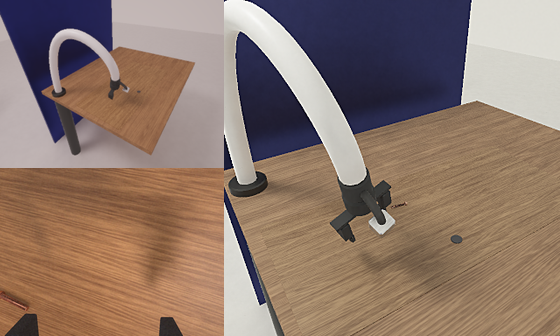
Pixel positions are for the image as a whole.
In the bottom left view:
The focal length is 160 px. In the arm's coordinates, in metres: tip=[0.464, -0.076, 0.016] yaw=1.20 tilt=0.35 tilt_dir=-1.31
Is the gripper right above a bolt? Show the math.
Bolt: at (13, 301)
Spot straight below the gripper: (118, 287)
Offset right in the image ≈ -0.118 m
Offset up in the image ≈ -0.042 m
Image right, in the arm's axes = (cos(yaw), sin(yaw)) = (cos(1.20), sin(1.20)) = (0.362, 0.932)
Image up, in the arm's axes = (-sin(yaw), cos(yaw)) = (-0.932, 0.362)
Move = offset right × image right + offset up × image up = -0.118 × (0.362, 0.932) + (-0.042) × (-0.932, 0.362) = (-0.004, -0.125) m
Target = tip + move = (0.464, -0.076) + (-0.004, -0.125) = (0.460, -0.201) m
Distance to move = √((-0.004)² + (-0.125)²) = 0.125 m
Lined up (within 0.02 m)? 0.125 ≥ 0.02, so no
